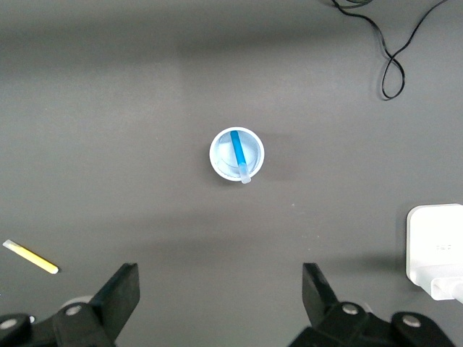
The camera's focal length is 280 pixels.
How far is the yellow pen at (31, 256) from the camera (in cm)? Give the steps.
True size ≈ 13.7 cm
Endpoints: (5, 241), (57, 272)
Size in pixels = √((57 - 5)² + (272 - 241)²) = 61 px
Depth = focal length × true size / size in pixels = 280 × 13.7 / 61 = 62.9 cm
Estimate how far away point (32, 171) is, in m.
0.608
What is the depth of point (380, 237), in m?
0.575
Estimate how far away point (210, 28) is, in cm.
53.4
